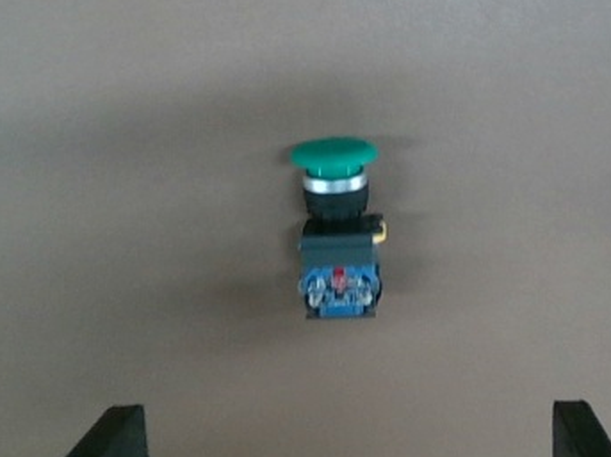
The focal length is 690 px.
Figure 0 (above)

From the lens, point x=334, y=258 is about 0.315 m away.
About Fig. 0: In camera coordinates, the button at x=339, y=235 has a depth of 0.312 m.
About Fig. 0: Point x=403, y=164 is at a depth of 0.327 m.
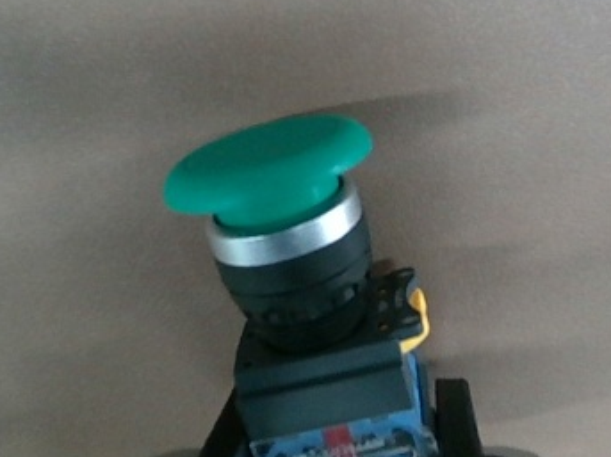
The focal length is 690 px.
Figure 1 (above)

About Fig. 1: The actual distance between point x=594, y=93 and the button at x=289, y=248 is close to 0.075 m.
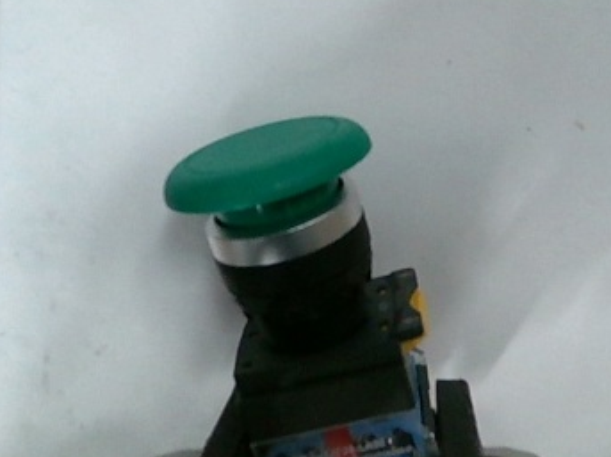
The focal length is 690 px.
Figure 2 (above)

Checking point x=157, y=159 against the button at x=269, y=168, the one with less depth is the button at x=269, y=168.
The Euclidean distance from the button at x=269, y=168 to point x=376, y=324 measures 0.037 m.
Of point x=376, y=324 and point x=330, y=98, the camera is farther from point x=330, y=98.
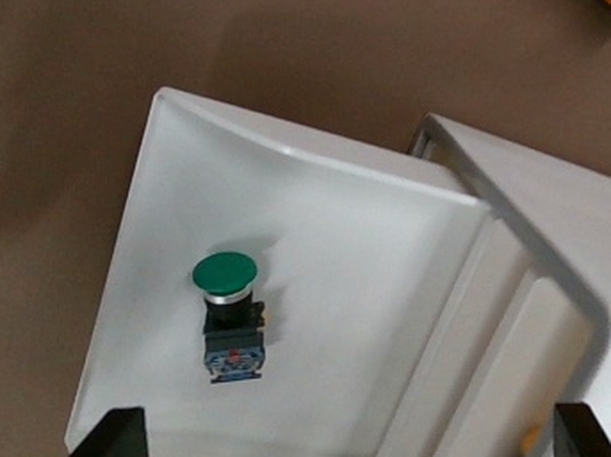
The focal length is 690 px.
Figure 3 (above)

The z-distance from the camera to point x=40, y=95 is 0.483 m.
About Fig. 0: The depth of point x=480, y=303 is 0.344 m.
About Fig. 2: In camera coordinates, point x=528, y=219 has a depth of 0.168 m.
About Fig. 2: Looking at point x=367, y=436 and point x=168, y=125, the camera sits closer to point x=367, y=436.
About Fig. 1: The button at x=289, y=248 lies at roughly 0.126 m from the camera.
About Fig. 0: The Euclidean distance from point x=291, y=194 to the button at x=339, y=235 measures 0.038 m.
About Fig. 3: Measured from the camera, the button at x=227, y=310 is 0.438 m away.
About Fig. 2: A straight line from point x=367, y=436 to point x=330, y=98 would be 0.072 m long.
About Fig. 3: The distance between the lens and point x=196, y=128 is 0.402 m.
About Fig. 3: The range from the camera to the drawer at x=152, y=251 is 0.442 m.
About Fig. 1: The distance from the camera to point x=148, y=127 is 0.152 m.
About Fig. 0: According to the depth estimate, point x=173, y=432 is 0.383 m from the camera.
